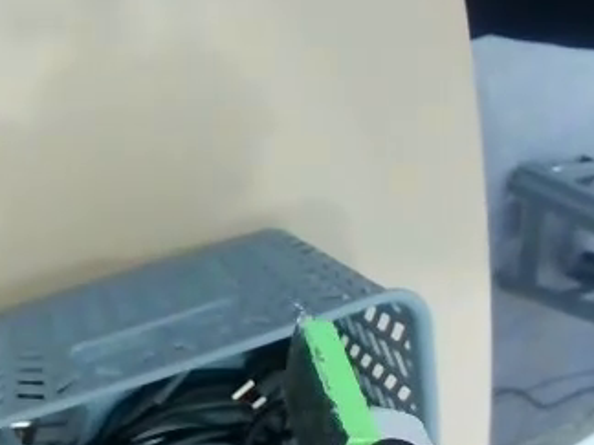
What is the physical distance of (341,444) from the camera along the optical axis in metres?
0.107

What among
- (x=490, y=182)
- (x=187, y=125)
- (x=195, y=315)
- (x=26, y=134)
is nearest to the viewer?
(x=195, y=315)

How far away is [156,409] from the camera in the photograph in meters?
0.377

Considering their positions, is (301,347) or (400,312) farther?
(400,312)

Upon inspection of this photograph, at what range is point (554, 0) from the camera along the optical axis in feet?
2.248

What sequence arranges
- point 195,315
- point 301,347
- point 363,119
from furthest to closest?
point 363,119, point 195,315, point 301,347

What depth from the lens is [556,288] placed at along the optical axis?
1538 mm

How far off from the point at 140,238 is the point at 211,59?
0.105m

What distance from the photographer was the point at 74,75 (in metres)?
0.318

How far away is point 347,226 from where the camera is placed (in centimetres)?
40.6

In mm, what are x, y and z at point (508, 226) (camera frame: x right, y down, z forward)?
(527, 17, 1609)

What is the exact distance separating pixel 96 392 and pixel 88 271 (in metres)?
0.124

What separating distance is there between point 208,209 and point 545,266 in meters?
1.453

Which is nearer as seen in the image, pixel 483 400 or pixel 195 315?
pixel 195 315

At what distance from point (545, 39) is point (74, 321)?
68.1cm

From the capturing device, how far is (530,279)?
5.277 ft

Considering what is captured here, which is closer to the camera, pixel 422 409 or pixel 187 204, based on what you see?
pixel 422 409

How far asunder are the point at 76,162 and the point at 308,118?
13.2cm

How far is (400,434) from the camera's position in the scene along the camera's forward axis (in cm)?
10.5

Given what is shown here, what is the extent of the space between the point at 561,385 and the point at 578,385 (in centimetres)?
8.4

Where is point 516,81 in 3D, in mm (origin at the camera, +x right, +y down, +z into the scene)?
(526, -319, 1504)

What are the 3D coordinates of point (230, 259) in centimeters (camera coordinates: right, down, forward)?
(-3.5, 2.0, 35.4)

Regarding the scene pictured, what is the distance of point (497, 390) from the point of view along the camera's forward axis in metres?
1.773
